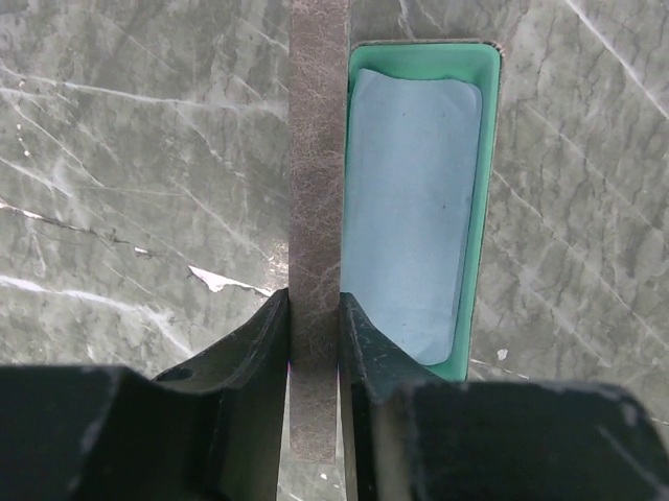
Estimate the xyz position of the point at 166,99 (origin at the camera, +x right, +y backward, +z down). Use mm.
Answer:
(-81, -197, -75)

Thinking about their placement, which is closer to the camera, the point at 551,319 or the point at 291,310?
the point at 291,310

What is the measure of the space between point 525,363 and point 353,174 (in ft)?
0.467

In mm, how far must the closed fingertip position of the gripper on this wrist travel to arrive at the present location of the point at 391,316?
71

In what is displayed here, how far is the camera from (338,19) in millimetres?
110

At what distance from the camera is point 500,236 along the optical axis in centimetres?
20.9

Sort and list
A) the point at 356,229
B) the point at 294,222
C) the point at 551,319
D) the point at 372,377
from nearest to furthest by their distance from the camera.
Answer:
the point at 372,377 → the point at 294,222 → the point at 356,229 → the point at 551,319

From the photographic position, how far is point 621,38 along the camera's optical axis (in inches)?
7.33

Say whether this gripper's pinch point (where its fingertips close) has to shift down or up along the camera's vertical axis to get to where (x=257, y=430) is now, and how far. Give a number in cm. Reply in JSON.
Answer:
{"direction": "down", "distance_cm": 2.2}

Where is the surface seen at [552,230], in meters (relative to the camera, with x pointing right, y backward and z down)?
(0.112, -0.207, -0.012)

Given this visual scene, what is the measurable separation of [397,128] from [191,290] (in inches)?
5.29

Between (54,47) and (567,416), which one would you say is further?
(54,47)

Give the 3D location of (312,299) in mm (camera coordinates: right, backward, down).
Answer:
(-7, -130, 14)

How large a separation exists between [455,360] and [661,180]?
0.136 meters

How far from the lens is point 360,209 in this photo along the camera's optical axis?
190 millimetres

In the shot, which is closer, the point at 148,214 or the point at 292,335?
the point at 292,335

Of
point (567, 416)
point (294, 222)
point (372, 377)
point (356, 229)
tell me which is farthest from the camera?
point (356, 229)

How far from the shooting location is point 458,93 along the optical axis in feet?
0.598

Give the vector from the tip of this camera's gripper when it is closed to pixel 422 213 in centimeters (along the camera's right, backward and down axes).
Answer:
(4.9, -4.6, -3.7)

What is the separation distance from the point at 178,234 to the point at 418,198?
123mm

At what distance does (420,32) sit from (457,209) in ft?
0.274

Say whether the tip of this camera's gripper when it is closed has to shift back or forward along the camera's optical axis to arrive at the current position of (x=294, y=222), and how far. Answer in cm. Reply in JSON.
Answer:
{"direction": "back", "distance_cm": 2.4}

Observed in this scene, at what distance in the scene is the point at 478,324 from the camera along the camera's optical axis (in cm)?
22.0

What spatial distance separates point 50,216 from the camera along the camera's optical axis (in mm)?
211

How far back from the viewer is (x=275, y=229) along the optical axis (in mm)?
211

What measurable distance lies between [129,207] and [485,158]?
17.8 centimetres

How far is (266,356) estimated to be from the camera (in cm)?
9.7
